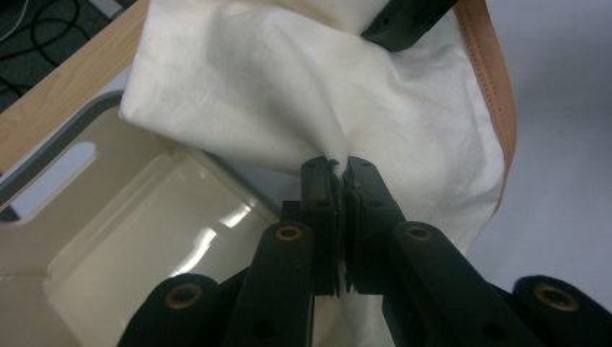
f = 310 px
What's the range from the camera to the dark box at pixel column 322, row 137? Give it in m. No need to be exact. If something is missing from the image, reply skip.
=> skip
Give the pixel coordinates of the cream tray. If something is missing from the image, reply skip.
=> column 108, row 245
